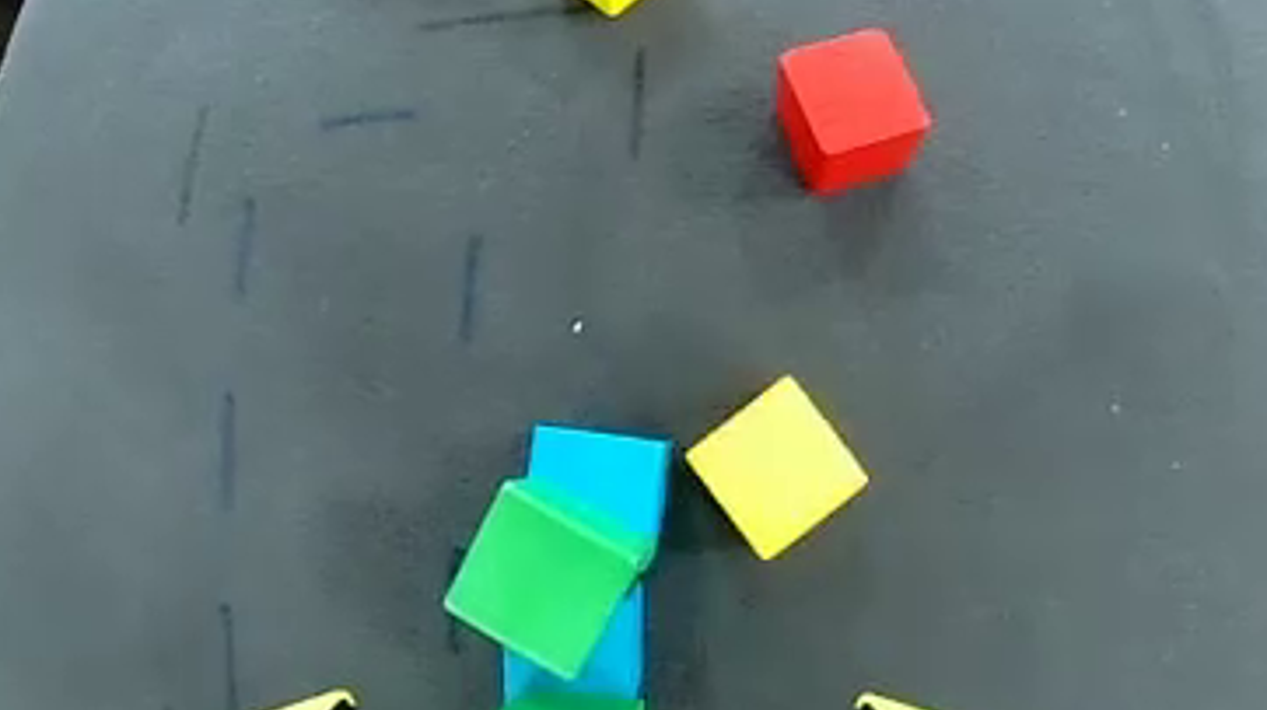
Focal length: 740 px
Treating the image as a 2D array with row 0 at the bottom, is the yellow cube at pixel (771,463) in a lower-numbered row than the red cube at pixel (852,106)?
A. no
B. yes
B.

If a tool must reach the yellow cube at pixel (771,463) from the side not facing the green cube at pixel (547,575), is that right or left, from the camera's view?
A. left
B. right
B.

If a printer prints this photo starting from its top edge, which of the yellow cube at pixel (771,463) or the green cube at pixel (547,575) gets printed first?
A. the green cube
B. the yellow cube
B.

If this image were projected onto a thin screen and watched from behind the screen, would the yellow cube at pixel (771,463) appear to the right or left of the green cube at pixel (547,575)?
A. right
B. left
B.

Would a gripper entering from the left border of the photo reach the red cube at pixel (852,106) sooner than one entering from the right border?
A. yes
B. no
B.

